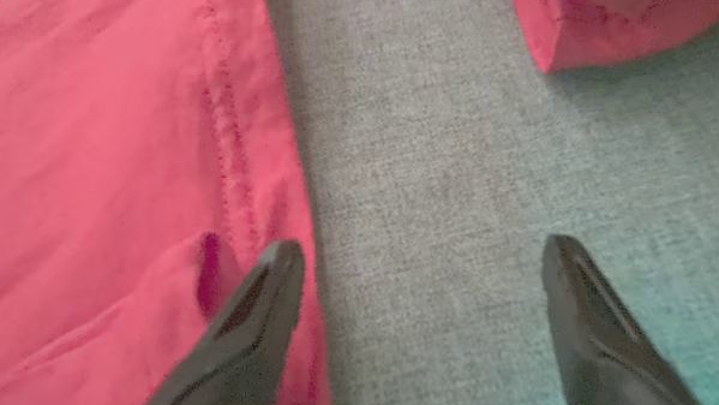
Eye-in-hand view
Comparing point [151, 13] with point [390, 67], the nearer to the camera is point [390, 67].
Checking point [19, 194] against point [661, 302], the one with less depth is point [661, 302].
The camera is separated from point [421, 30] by 152 mm.
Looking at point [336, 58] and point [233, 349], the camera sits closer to point [233, 349].
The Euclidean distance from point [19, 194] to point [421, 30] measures 106 mm.
